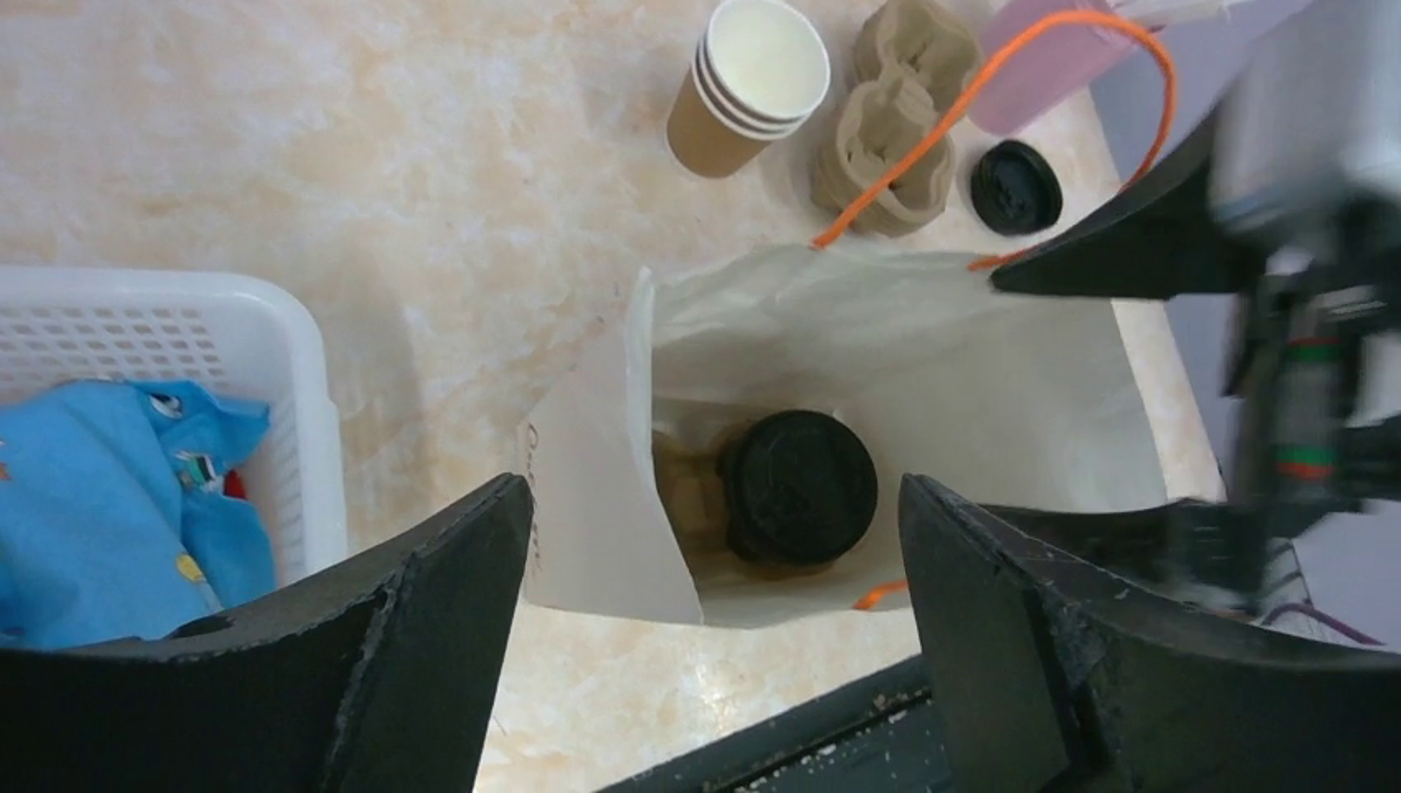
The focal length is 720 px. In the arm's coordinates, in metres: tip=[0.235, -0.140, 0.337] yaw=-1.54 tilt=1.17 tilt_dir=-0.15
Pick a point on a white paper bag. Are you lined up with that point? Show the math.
White paper bag: pixel (975, 379)
Going straight down, the gripper lands at: (502, 556)
Gap right in the picture ≈ 0.204 m
Gap up in the picture ≈ 0.084 m
Picture right, in the arm's axes = (cos(yaw), sin(yaw)) = (cos(-1.54), sin(-1.54)) = (0.031, -1.000)
Picture up, in the arm's axes = (-sin(yaw), cos(yaw)) = (1.000, 0.031)
Move = gap right · picture right + gap up · picture up = 0.204 · (0.031, -1.000) + 0.084 · (1.000, 0.031) = (0.090, -0.201) m
New position = tip + move = (0.235, -0.140) + (0.090, -0.201) = (0.325, -0.341) m
Length of the move = √(0.090² + (-0.201)²) = 0.220 m
Lined up (within 0.02 m)? 0.220 ≥ 0.02, so no
